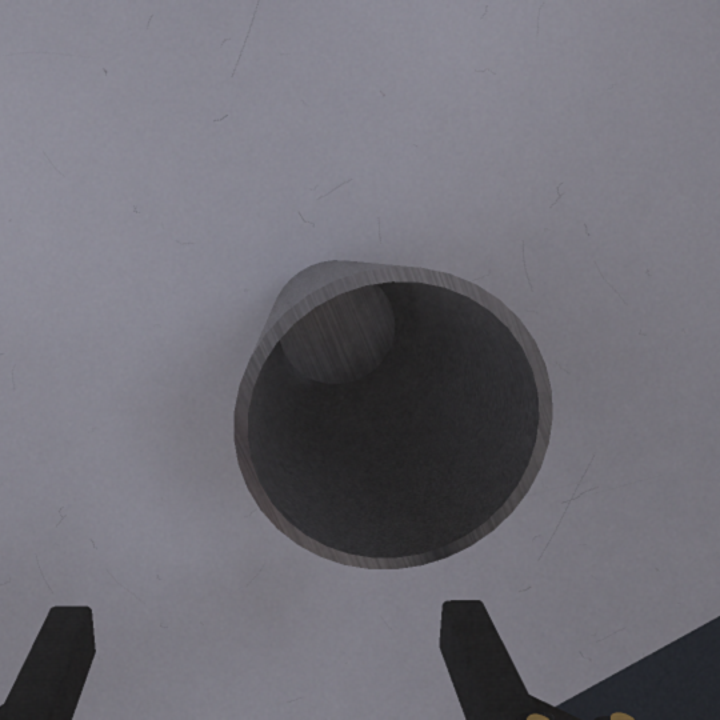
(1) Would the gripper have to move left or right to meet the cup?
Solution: right
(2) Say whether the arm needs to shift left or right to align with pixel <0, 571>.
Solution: left
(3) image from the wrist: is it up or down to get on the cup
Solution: up
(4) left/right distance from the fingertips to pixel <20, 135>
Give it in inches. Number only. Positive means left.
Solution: 3.3
